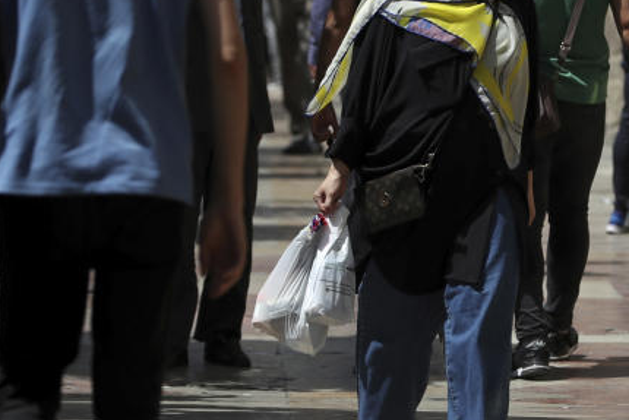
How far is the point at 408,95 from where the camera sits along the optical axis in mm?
13949

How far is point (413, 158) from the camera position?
546 inches

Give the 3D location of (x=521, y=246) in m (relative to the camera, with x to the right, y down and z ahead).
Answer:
(0.55, 0.10, 14.06)

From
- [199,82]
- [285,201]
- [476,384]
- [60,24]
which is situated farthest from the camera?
[285,201]

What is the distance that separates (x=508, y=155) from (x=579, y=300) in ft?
32.9

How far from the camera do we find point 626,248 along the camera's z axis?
28047 millimetres

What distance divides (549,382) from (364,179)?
541cm

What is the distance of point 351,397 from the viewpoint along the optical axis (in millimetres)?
18525

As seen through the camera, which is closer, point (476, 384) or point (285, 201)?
point (476, 384)

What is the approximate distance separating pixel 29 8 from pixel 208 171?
883 cm

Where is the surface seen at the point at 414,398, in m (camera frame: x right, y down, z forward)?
(0.27, 0.51, 14.27)

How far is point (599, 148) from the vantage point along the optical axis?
20196mm

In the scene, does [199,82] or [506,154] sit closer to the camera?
[506,154]

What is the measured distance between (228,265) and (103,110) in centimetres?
53

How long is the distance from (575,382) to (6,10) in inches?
354

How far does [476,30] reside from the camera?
13.9 meters

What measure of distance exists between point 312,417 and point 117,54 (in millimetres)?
7335

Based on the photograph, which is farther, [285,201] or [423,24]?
[285,201]

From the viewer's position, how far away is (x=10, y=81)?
1037 cm

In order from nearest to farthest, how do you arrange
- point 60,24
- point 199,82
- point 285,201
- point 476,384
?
1. point 60,24
2. point 476,384
3. point 199,82
4. point 285,201

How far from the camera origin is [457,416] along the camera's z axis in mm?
13992

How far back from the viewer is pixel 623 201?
29.4 m

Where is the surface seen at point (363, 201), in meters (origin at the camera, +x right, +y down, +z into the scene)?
(0.13, -0.02, 14.00)
